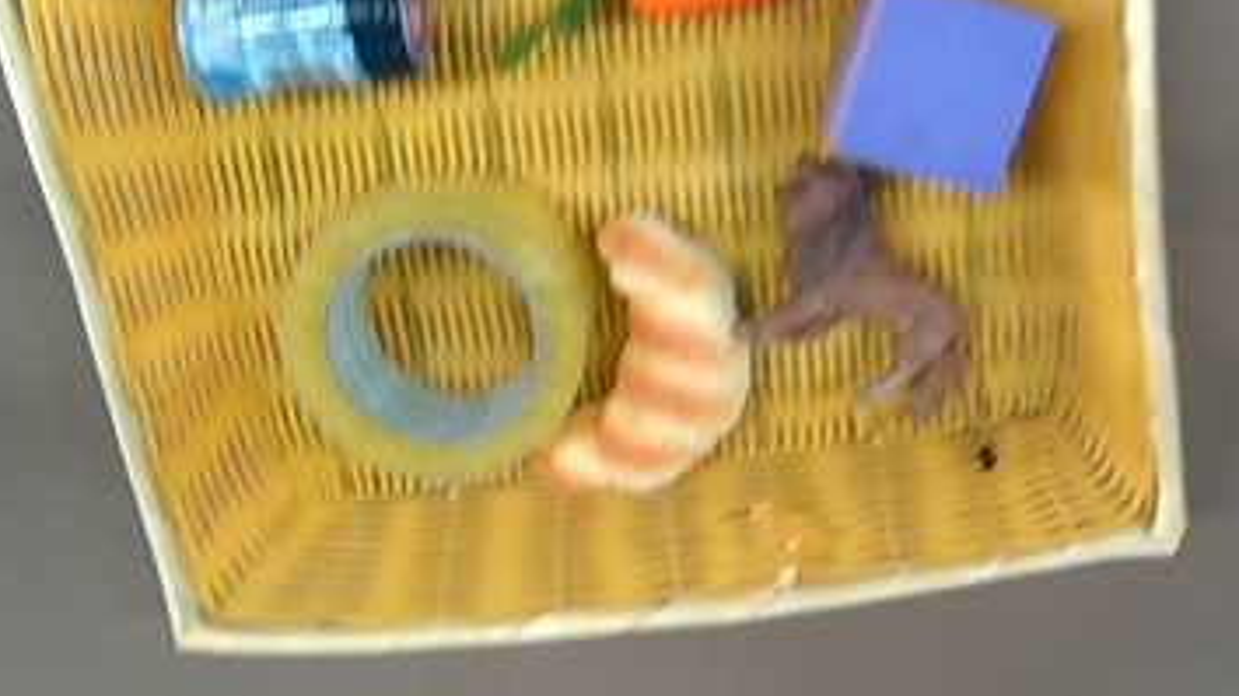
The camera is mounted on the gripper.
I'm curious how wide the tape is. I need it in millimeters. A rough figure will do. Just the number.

111

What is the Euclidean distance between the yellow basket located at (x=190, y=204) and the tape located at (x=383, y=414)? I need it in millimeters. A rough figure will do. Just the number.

114

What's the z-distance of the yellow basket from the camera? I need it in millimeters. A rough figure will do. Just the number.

525

